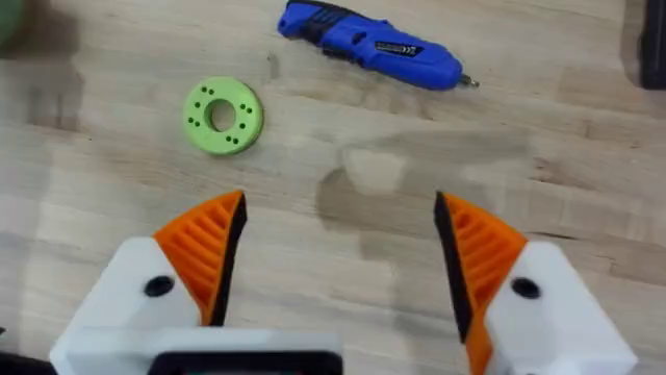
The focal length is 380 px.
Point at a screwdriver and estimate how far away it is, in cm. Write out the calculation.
Pixel: (370, 42)
Opposite edges: (371, 70), (387, 22)
Apparent size = sqrt((387 - 371)**2 + (70 - 22)**2) = 51 px
Real size ~ 5.2 cm
Depth = focal length * real size / apparent size = 380 * 5.2 / 51 = 38.7 cm
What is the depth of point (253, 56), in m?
0.448
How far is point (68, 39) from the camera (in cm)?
45.9
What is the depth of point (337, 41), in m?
0.407
